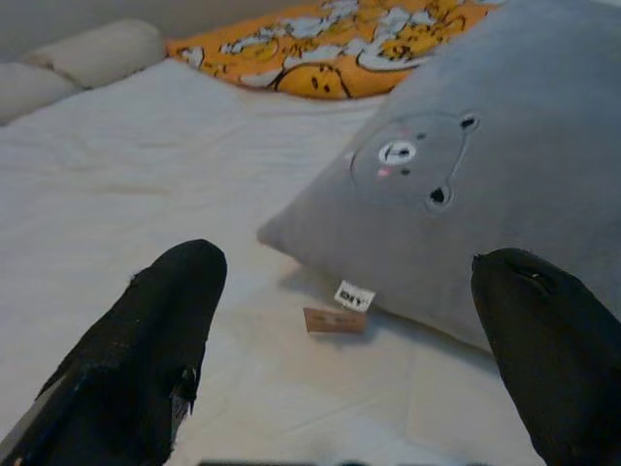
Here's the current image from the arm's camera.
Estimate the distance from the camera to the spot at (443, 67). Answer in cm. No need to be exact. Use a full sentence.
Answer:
In camera coordinates, the spot at (443, 67) has a depth of 30 centimetres.
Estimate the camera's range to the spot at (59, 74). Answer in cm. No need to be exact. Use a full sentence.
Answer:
The camera's distance to the spot at (59, 74) comes out to 91 centimetres.
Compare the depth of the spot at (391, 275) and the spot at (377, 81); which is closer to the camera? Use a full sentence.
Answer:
Between the spot at (391, 275) and the spot at (377, 81), the one more in the foreground is the spot at (391, 275).
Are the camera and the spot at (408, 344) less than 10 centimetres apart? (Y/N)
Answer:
N
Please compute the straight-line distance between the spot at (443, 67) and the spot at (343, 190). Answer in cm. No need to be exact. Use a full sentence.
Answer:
A string stretched from the spot at (443, 67) to the spot at (343, 190) would measure 13 centimetres.
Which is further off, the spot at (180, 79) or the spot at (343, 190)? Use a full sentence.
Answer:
Between the spot at (180, 79) and the spot at (343, 190), the more distant from the lens is the spot at (180, 79).
